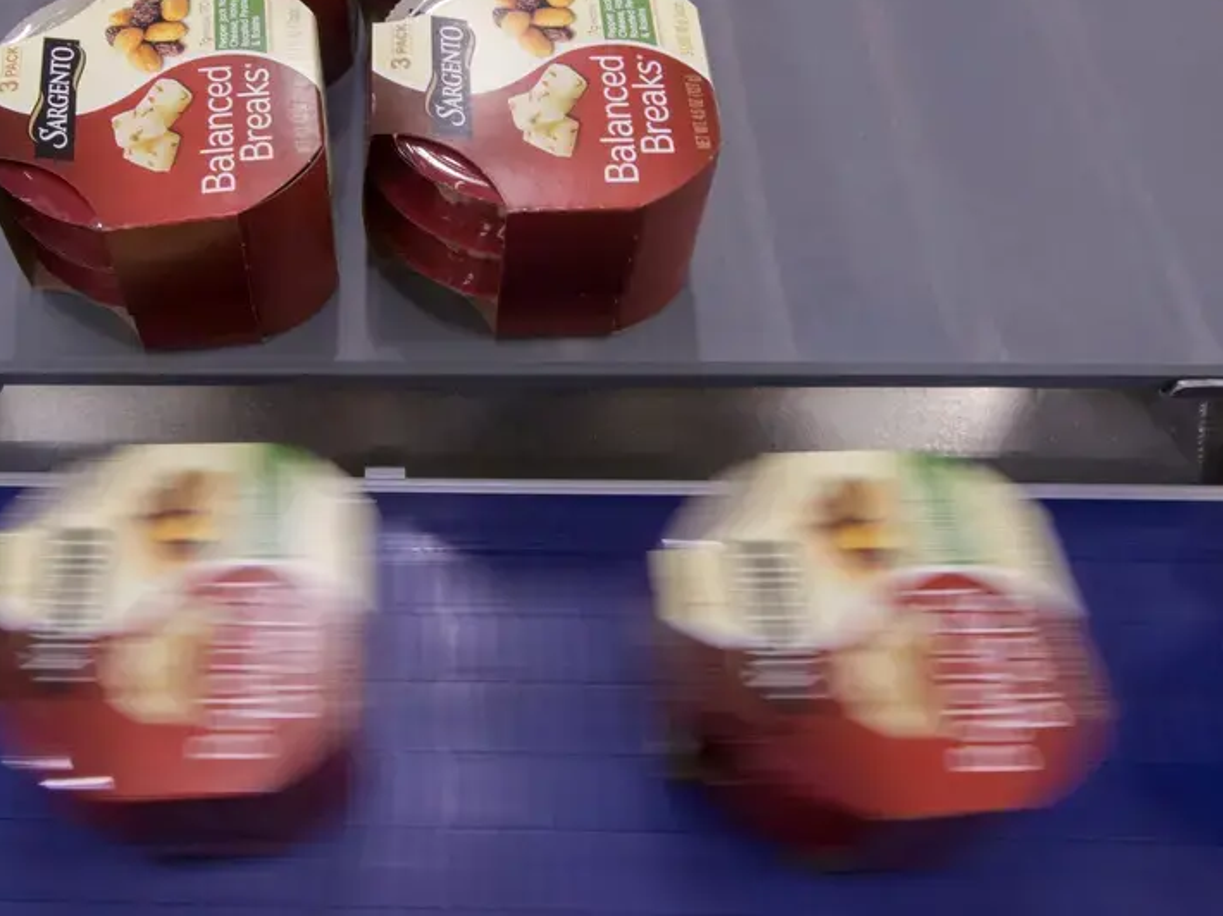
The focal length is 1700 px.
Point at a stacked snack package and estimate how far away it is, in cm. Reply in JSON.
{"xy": [875, 653], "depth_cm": 42.8}
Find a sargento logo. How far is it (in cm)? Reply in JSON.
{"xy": [55, 100], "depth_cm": 52.5}
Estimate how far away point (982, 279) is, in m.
0.573
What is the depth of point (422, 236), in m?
0.552
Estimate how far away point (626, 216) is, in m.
0.506
